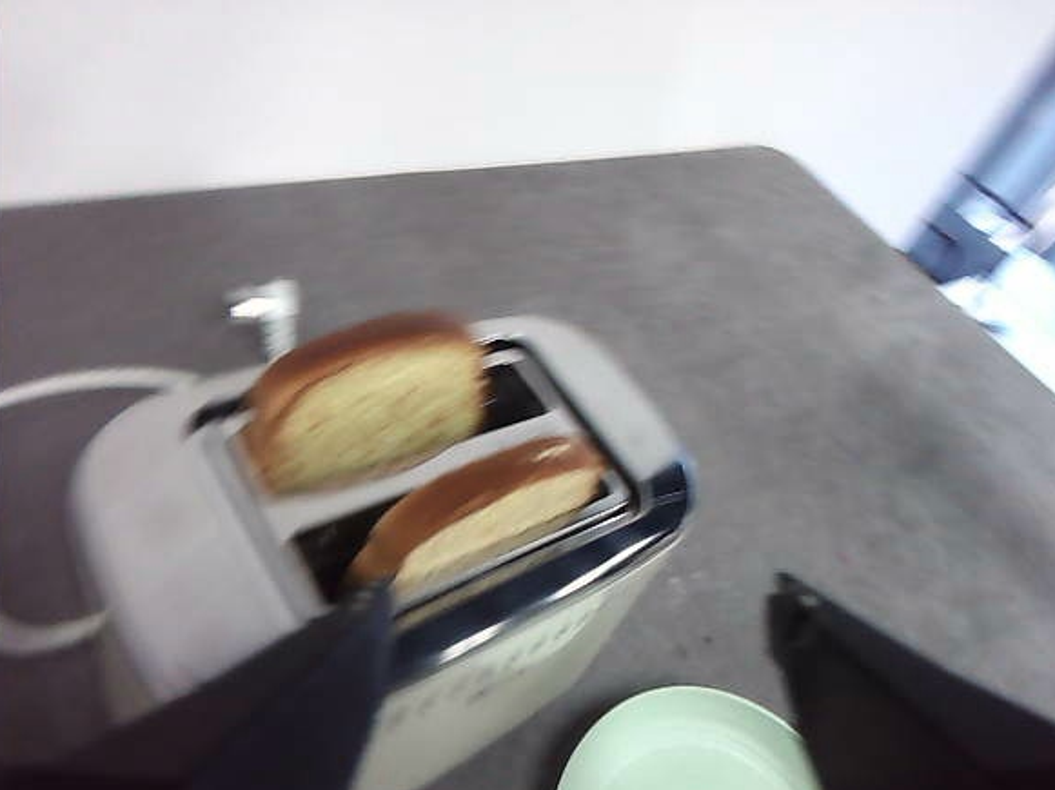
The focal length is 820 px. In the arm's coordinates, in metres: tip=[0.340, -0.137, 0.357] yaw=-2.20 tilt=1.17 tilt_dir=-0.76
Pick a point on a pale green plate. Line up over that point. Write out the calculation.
Pale green plate: at (689, 780)
Going straight down, the gripper lands: below the picture
Offset right in the picture ≈ 0.166 m
Offset up in the picture ≈ 0.128 m
Picture right, in the arm's axes = (cos(yaw), sin(yaw)) = (cos(-2.20), sin(-2.20)) = (-0.589, -0.808)
Picture up, in the arm's axes = (-sin(yaw), cos(yaw)) = (0.808, -0.589)
Move = offset right × picture right + offset up × picture up = 0.166 × (-0.589, -0.808) + 0.128 × (0.808, -0.589) = (0.006, -0.210) m
New position = tip + move = (0.340, -0.137) + (0.006, -0.210) = (0.346, -0.347) m
Length of the move = √(0.006² + (-0.210)²) = 0.210 m
Lined up already (within 0.02 m)? 0.210 ≥ 0.02, so no
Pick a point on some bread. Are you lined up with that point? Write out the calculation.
Bread: at (371, 398)
Going straight down, the gripper lands: below the picture
Offset right in the picture ≈ -0.050 m
Offset up in the picture ≈ 0.173 m
Picture right, in the arm's axes = (cos(yaw), sin(yaw)) = (cos(-2.20), sin(-2.20)) = (-0.589, -0.808)
Picture up, in the arm's axes = (-sin(yaw), cos(yaw)) = (0.808, -0.589)
Move = offset right × picture right + offset up × picture up = -0.050 × (-0.589, -0.808) + 0.173 × (0.808, -0.589) = (0.169, -0.061) m
New position = tip + move = (0.340, -0.137) + (0.169, -0.061) = (0.509, -0.198) m
Length of the move = √(0.169² + (-0.061)²) = 0.180 m
Lined up (within 0.02 m)? 0.180 ≥ 0.02, so no
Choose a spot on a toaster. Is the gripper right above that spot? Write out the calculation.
Toaster: at (204, 563)
Going straight down, the gripper lands: below the picture
Offset right in the picture ≈ -0.093 m
Offset up in the picture ≈ 0.103 m
Picture right, in the arm's axes = (cos(yaw), sin(yaw)) = (cos(-2.20), sin(-2.20)) = (-0.589, -0.808)
Picture up, in the arm's axes = (-sin(yaw), cos(yaw)) = (0.808, -0.589)
Move = offset right × picture right + offset up × picture up = -0.093 × (-0.589, -0.808) + 0.103 × (0.808, -0.589) = (0.138, 0.014) m
New position = tip + move = (0.340, -0.137) + (0.138, 0.014) = (0.478, -0.123) m
Length of the move = √(0.138² + 0.014²) = 0.139 m
Lined up (within 0.02 m)? 0.139 ≥ 0.02, so no
